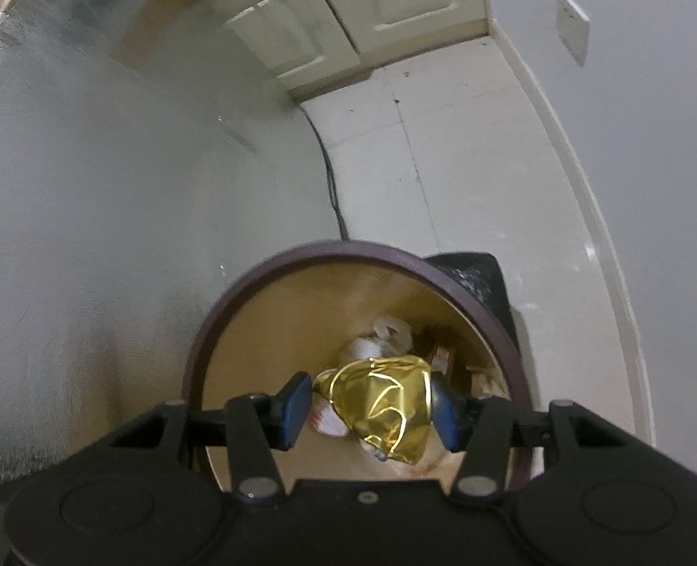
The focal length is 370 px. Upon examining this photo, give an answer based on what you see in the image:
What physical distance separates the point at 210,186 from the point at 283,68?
1.736 ft

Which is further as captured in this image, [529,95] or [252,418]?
[529,95]

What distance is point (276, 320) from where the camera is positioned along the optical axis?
1.006 feet

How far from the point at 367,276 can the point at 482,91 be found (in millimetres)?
733

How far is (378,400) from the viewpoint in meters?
0.13

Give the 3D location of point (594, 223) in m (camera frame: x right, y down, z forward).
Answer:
(0.461, -0.115, 0.586)

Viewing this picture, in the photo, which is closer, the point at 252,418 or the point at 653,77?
the point at 252,418

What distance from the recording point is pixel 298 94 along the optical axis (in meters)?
0.91

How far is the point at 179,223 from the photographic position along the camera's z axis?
0.40 meters

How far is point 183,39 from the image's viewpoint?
1.493 feet

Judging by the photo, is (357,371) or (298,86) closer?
(357,371)

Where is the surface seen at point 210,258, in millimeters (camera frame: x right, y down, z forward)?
(-169, -30, 435)

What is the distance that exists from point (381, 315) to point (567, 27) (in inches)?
20.28

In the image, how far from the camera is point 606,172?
481 millimetres

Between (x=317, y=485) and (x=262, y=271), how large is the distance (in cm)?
20.2

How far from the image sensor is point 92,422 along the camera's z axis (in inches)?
9.36

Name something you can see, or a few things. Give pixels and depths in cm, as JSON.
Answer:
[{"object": "gold foil wrapper", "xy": [381, 404], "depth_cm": 12.9}]

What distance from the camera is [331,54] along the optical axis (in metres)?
0.80
